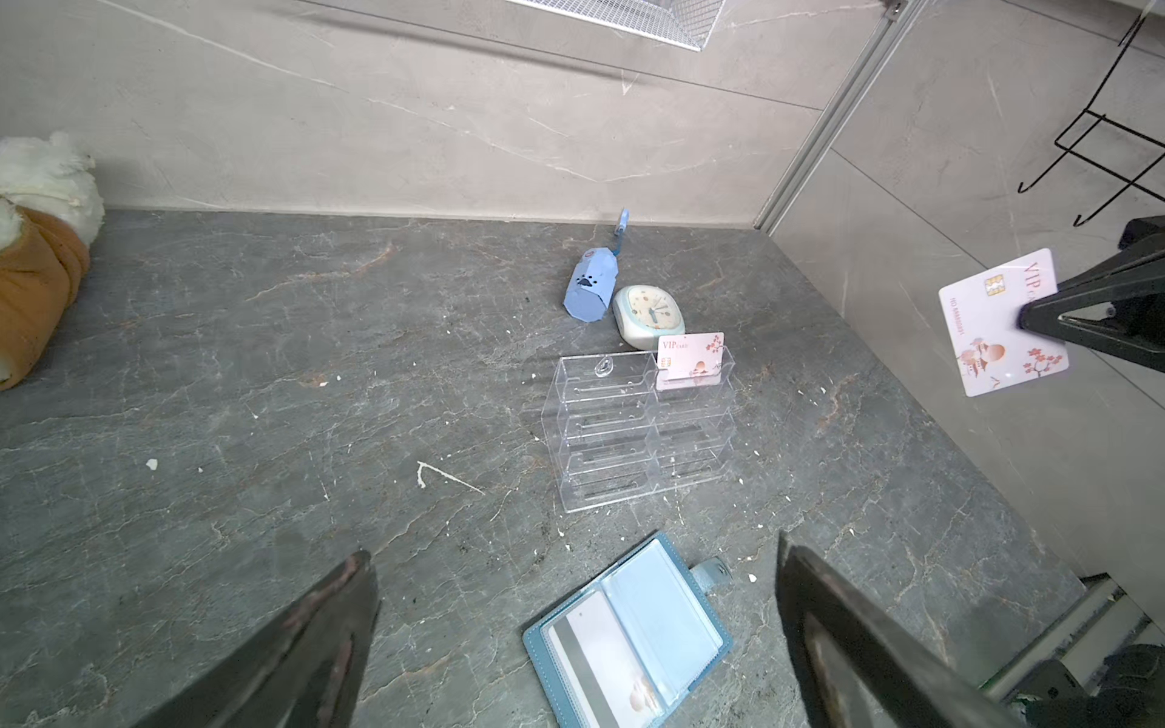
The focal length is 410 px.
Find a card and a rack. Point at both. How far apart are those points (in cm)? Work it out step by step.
Card: pixel (1005, 355), depth ≈ 26.5 cm
Rack: pixel (612, 463), depth ≈ 43.0 cm
Gap across the image ≈ 26.7 cm
Depth gap = 43.0 - 26.5 = 16.5 cm
Straight-line distance = √(gap across the image² + depth gap²) = √(26.7² + 16.5²) = 31.4 cm
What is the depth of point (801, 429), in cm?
55.1
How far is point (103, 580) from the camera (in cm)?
27.9
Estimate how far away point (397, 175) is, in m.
0.585
